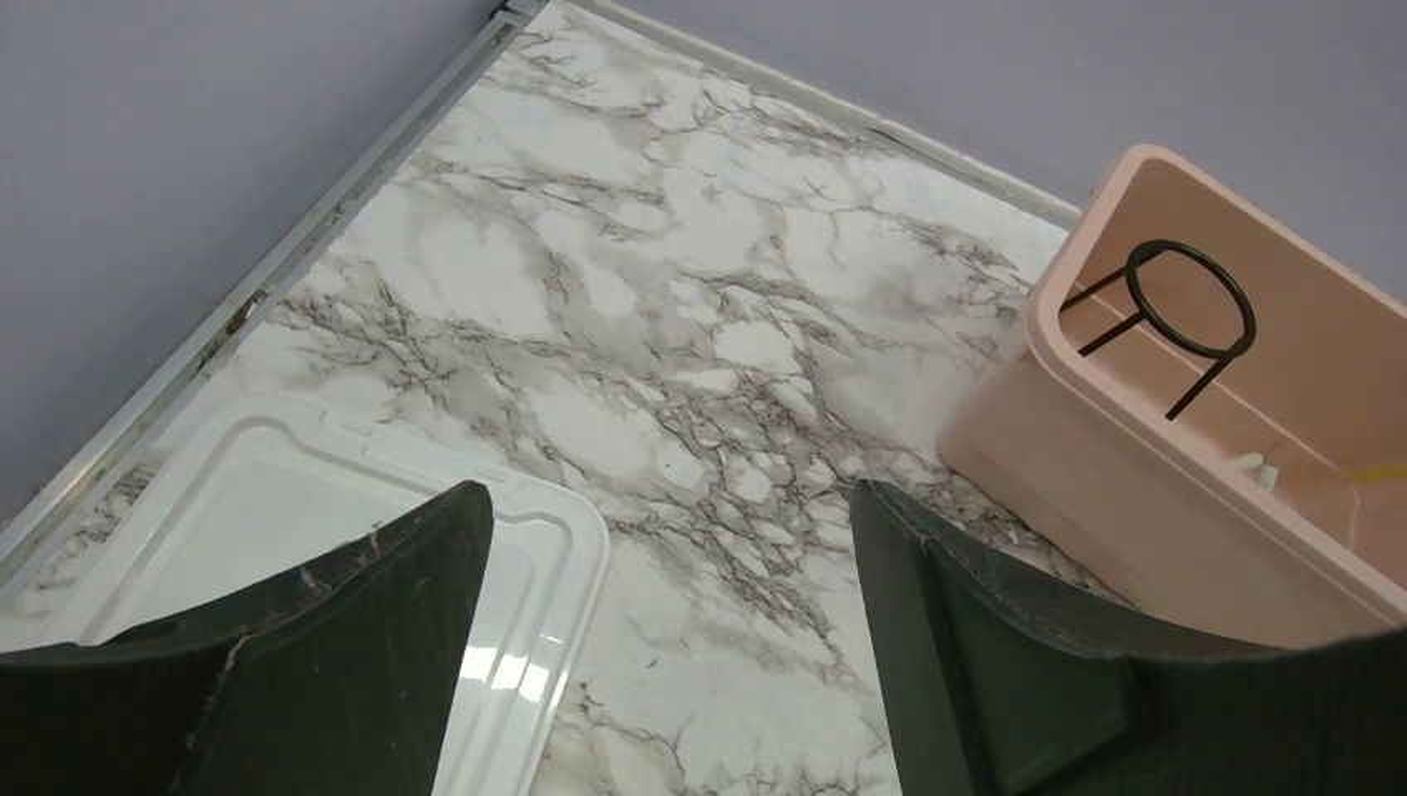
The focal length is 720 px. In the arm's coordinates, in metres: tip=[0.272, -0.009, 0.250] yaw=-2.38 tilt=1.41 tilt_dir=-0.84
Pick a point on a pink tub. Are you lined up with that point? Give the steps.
Pink tub: pixel (1253, 563)
Going straight down, the gripper lands at: (575, 688)
Offset right in the picture ≈ 0.316 m
Offset up in the picture ≈ 0.052 m
Picture right, in the arm's axes = (cos(yaw), sin(yaw)) = (cos(-2.38), sin(-2.38)) = (-0.724, -0.690)
Picture up, in the arm's axes = (-sin(yaw), cos(yaw)) = (0.690, -0.724)
Move = offset right × picture right + offset up × picture up = 0.316 × (-0.724, -0.690) + 0.052 × (0.690, -0.724) = (-0.193, -0.256) m
New position = tip + move = (0.272, -0.009) + (-0.193, -0.256) = (0.079, -0.265) m
Distance to move = √((-0.193)² + (-0.256)²) = 0.321 m
Lined up (within 0.02 m)? 0.321 ≥ 0.02, so no
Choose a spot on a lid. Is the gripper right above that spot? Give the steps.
Lid: pixel (286, 465)
Going straight down, the gripper lands at: (575, 688)
Offset right in the picture ≈ -0.153 m
Offset up in the picture ≈ 0.096 m
Picture right, in the arm's axes = (cos(yaw), sin(yaw)) = (cos(-2.38), sin(-2.38)) = (-0.724, -0.690)
Picture up, in the arm's axes = (-sin(yaw), cos(yaw)) = (0.690, -0.724)
Move = offset right × picture right + offset up × picture up = -0.153 × (-0.724, -0.690) + 0.096 × (0.690, -0.724) = (0.177, 0.036) m
New position = tip + move = (0.272, -0.009) + (0.177, 0.036) = (0.449, 0.027) m
Distance to move = √(0.177² + 0.036²) = 0.181 m
Lined up (within 0.02 m)? 0.181 ≥ 0.02, so no
